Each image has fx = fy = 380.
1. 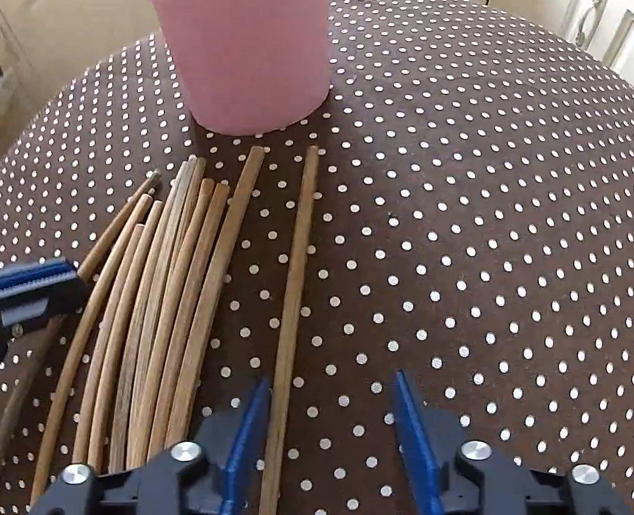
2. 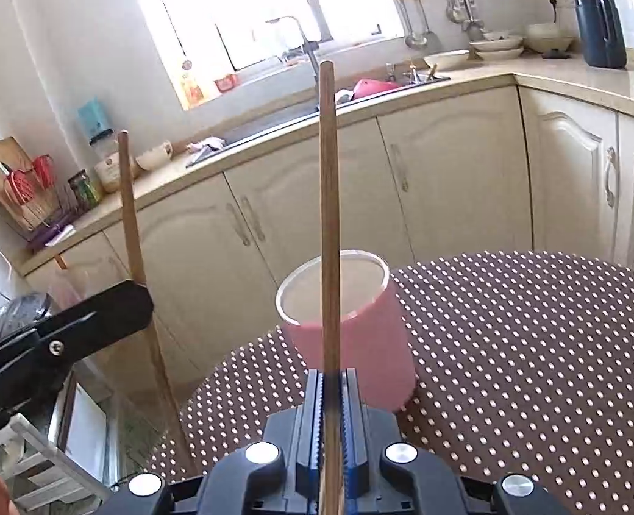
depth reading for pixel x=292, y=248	41.9 in
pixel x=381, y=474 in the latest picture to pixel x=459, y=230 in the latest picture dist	43.0 in
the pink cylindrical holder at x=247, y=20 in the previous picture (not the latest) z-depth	4.7 in
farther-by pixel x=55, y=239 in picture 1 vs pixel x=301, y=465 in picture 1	1.9 in
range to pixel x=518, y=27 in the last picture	47.7 in
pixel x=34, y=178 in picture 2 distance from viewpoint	41.7 in
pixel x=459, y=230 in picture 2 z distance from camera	42.3 in
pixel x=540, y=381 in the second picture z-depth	9.3 in
